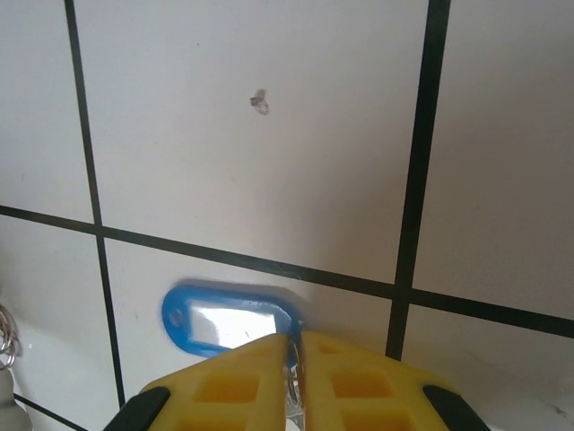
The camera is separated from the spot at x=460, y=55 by 6.7 cm.
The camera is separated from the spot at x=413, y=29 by 6.9 cm.
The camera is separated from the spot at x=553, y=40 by 6.1 cm.
